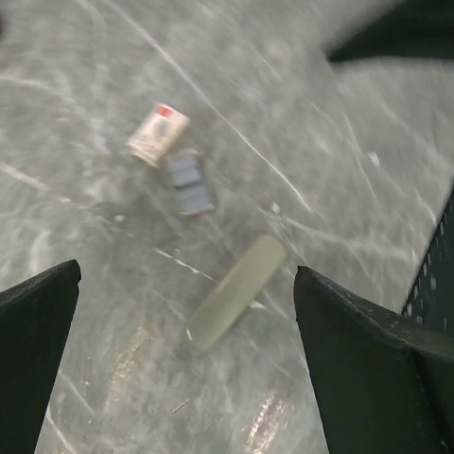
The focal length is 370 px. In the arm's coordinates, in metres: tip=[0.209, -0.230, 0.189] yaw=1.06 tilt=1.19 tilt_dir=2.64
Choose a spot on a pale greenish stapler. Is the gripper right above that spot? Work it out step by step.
Pale greenish stapler: pixel (238, 290)
Spot straight below the gripper: (199, 311)
Gap right in the image ≈ 0.032 m
Gap up in the image ≈ 0.014 m
Image right, in the arm's axes = (cos(yaw), sin(yaw)) = (cos(1.06), sin(1.06)) = (0.489, 0.872)
Image up, in the arm's axes = (-sin(yaw), cos(yaw)) = (-0.872, 0.489)
Move = gap right × image right + gap up × image up = 0.032 × (0.489, 0.872) + 0.014 × (-0.872, 0.489) = (0.003, 0.035) m
Target = tip + move = (0.209, -0.230) + (0.003, 0.035) = (0.212, -0.195) m
Distance to move = √(0.003² + 0.035²) = 0.035 m
Lined up (within 0.02 m)? 0.035 ≥ 0.02, so no
